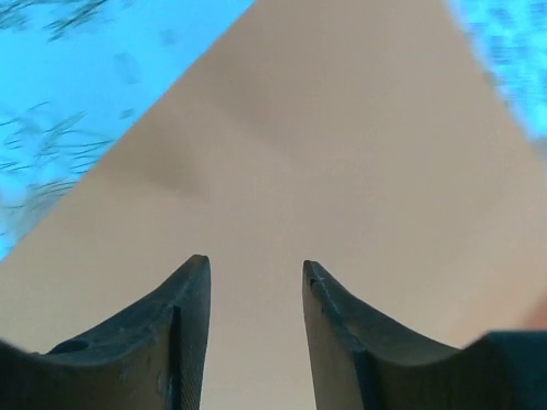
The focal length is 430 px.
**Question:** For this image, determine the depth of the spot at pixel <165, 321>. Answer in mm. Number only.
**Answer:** 88

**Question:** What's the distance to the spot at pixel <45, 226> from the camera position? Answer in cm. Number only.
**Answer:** 14.7

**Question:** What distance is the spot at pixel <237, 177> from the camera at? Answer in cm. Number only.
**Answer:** 17.5

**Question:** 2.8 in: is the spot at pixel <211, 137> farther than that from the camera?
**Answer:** yes

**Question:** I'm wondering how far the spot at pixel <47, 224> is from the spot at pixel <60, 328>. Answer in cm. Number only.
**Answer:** 4.3

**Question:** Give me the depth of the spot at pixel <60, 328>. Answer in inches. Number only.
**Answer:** 6.3

